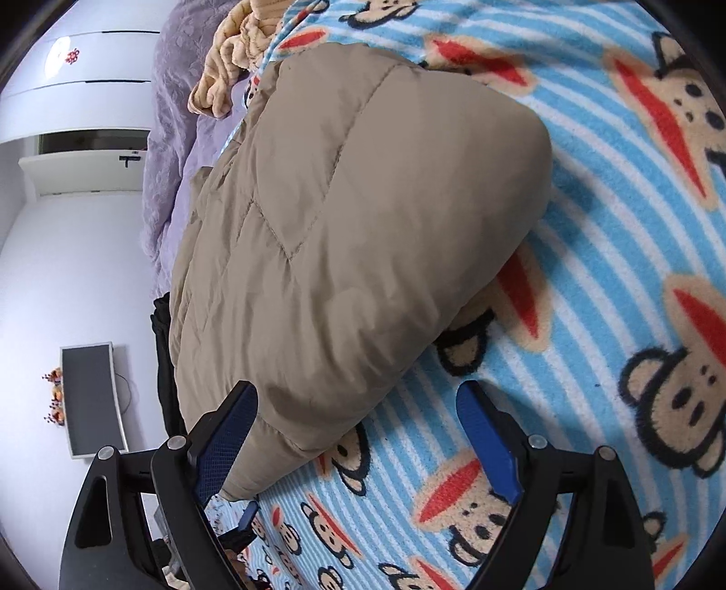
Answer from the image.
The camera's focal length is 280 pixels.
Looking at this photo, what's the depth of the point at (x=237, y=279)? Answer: roughly 13.7 centimeters
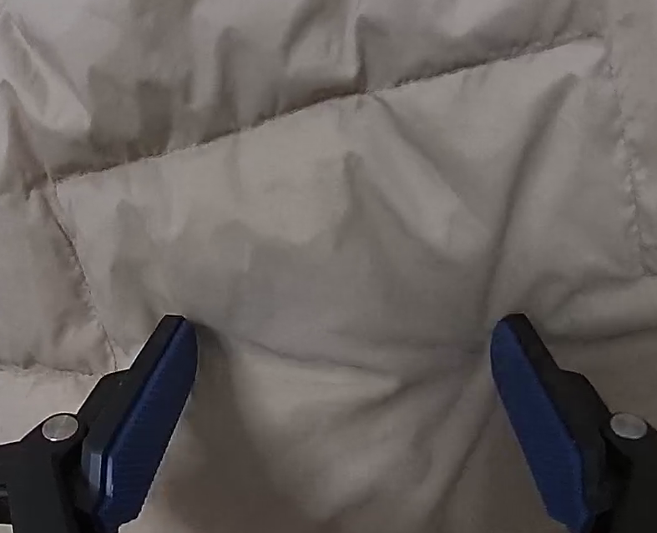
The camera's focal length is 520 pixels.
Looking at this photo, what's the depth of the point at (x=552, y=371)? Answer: roughly 9.3 centimeters
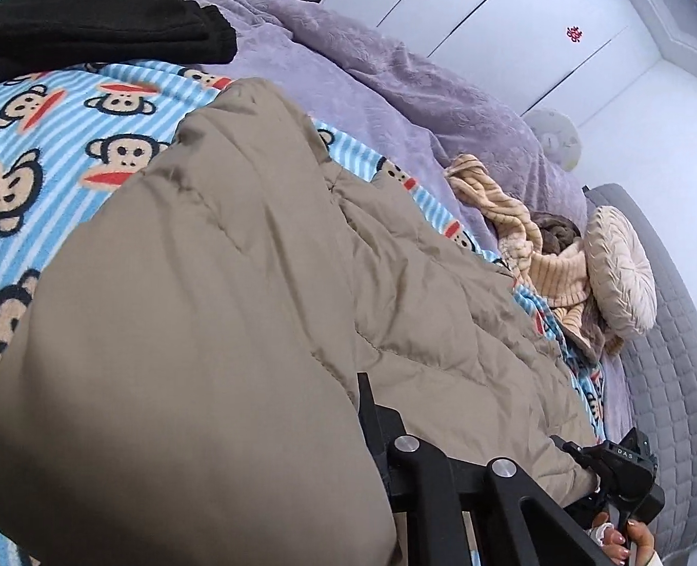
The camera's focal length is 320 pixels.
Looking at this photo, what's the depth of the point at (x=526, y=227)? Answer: roughly 62.5 centimeters
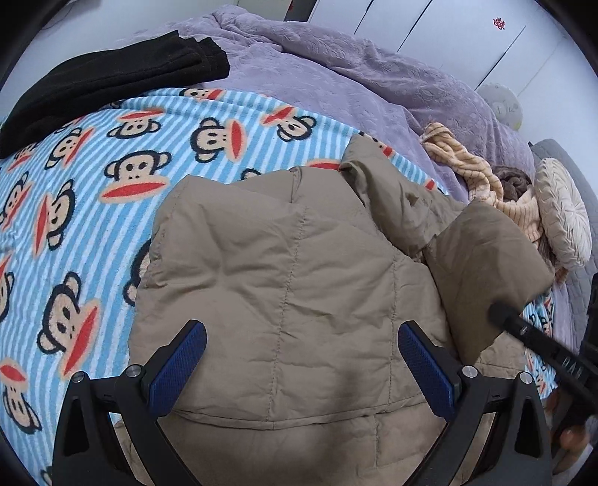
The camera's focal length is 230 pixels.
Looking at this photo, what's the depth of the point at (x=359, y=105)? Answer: roughly 42.0 centimeters
